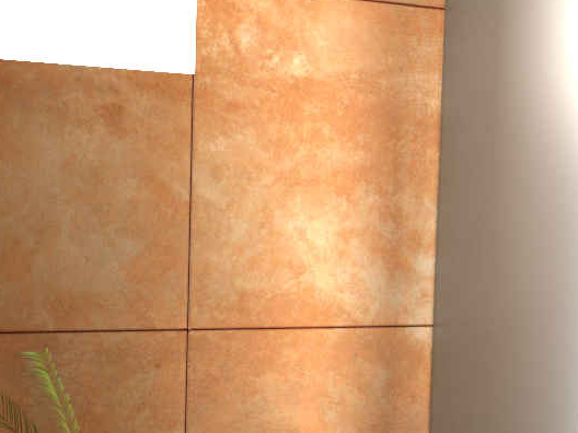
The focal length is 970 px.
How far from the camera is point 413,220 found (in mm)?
3026

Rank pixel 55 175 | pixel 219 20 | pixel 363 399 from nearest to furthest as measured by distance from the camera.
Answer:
pixel 55 175, pixel 219 20, pixel 363 399

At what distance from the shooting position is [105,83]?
2.61m

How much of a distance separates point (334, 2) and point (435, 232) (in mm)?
760

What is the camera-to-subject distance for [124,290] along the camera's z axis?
2.63 meters

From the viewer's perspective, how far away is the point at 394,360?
3.00 meters

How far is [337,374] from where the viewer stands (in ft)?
9.56

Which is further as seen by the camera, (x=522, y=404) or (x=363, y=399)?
(x=363, y=399)

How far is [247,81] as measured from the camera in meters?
2.79

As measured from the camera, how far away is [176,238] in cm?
270

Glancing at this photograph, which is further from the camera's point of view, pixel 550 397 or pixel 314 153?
pixel 314 153

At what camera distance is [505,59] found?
279cm

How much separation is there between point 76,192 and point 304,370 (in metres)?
0.86

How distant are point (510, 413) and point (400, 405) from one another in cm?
41

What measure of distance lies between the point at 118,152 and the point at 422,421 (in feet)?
4.16

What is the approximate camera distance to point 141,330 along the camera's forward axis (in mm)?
2653

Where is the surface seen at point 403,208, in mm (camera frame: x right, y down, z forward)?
(345, -23, 3011)

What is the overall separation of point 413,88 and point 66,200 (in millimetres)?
1125

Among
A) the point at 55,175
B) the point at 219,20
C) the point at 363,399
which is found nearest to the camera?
the point at 55,175

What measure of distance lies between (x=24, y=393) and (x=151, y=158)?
726mm

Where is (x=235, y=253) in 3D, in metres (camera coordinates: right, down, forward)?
(-0.15, 0.11, 2.77)

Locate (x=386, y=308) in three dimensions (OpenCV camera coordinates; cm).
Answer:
(30, 28, 299)

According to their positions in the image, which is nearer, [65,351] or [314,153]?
[65,351]
